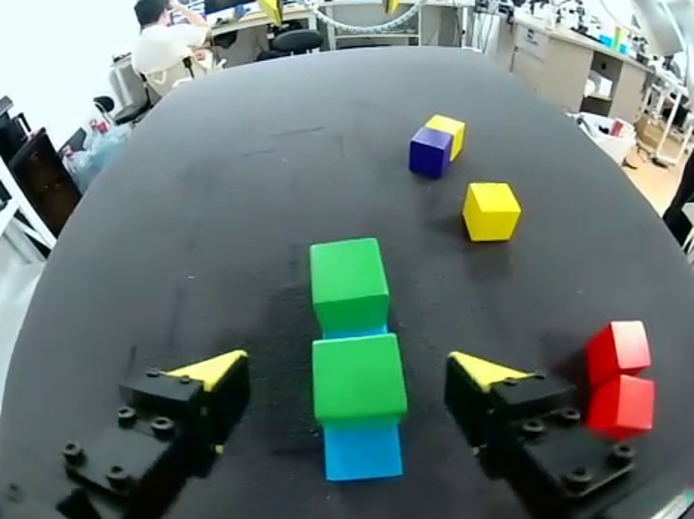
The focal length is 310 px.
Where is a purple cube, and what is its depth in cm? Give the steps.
Position in the image: (431, 145)
Edge pixels: (410, 147), (449, 158)
Size in the image = √((449 - 410)² + (158 - 147)²) = 41 px
Physical size ≈ 3.4 cm
Depth = focal length × physical size / size in the image = 310 × 3.4 / 41 = 25.7 cm
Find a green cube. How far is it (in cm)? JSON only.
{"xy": [355, 371], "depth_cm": 10.0}
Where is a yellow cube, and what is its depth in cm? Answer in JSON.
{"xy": [490, 206], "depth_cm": 19.1}
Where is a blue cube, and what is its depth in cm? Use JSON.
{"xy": [358, 450], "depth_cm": 10.4}
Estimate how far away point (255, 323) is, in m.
0.181
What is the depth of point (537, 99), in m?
0.385
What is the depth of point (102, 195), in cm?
29.5
